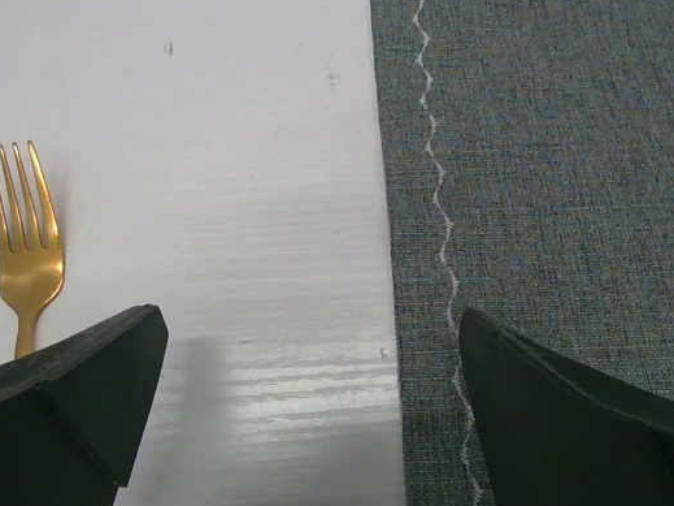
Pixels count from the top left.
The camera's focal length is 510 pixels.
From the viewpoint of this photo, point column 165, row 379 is 17.4 centimeters away.
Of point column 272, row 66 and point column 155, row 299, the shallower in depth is point column 155, row 299.
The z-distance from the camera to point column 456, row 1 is 23.3 centimeters.
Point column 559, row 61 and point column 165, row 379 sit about 20.5 centimeters from each other.
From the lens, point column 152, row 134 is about 20.9 centimeters away.
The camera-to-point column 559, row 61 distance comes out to 22.0 centimeters.
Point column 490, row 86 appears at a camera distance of 21.6 centimeters.
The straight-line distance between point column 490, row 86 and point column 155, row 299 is 16.1 centimeters.
